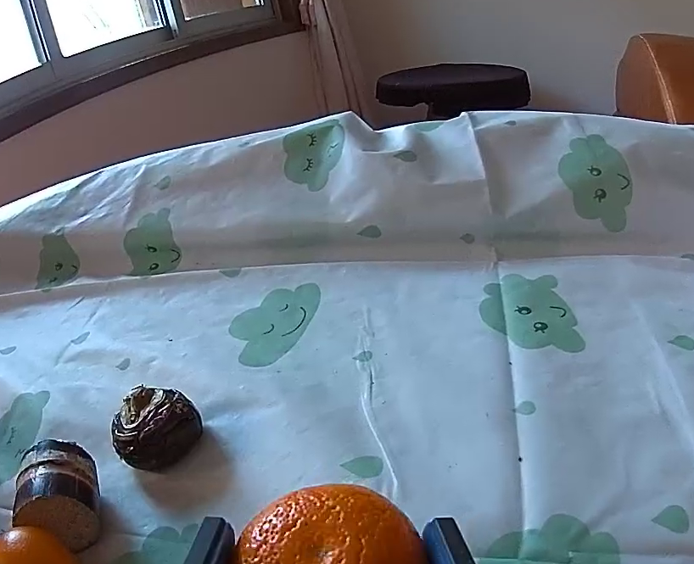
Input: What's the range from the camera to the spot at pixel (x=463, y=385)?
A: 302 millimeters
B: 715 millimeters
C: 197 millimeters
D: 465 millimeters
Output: C
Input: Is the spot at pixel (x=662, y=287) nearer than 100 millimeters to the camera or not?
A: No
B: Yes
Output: A
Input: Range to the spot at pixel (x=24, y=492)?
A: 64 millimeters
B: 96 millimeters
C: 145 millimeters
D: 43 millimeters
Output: C
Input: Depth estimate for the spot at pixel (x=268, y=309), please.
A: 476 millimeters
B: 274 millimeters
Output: B
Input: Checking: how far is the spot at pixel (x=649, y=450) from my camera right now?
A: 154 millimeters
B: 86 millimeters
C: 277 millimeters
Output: A
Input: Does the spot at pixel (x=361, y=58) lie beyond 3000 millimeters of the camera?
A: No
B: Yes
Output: A
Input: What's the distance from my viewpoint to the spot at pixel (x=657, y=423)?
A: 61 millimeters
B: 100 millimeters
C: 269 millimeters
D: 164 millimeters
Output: D
